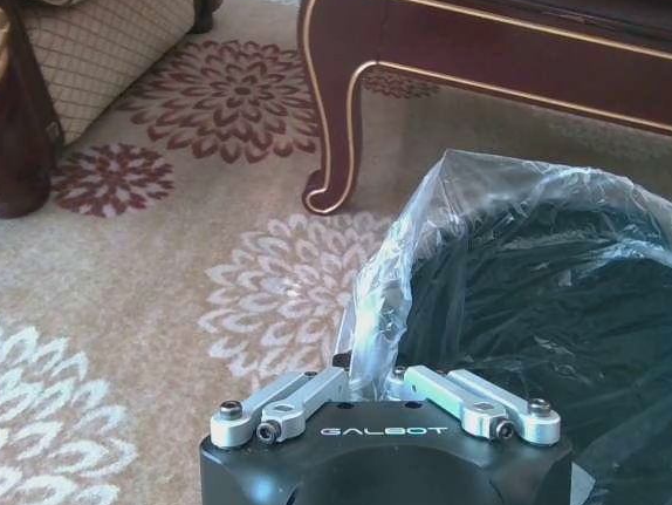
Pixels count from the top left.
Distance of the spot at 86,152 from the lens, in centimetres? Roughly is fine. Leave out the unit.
92
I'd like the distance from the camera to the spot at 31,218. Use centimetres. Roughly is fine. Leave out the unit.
78
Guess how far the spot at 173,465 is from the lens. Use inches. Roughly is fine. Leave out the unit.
22
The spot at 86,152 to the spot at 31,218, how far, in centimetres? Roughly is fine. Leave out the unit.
19
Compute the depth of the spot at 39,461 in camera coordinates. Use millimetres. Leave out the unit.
537
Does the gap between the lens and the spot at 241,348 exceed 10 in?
Yes.
